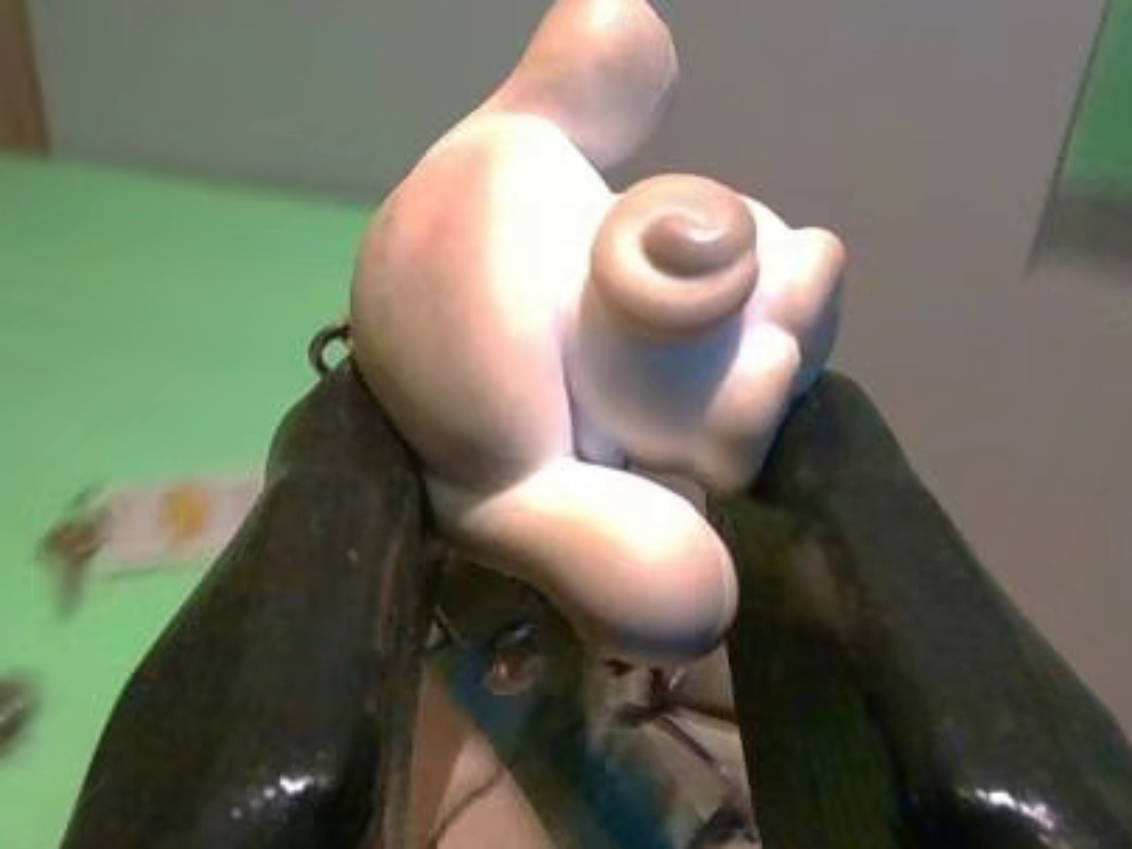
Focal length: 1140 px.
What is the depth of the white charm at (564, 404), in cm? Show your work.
Physical size ~ 3.0 cm
Edge pixels: (451, 536), (744, 197)
Size in the image = sqrt((744 - 451)**2 + (536 - 197)**2) = 448 px
Depth = focal length * physical size / size in the image = 1140 * 3.0 / 448 = 7.6 cm
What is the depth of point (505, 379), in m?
0.08
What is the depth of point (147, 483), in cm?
47.6
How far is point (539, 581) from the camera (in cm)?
7.6
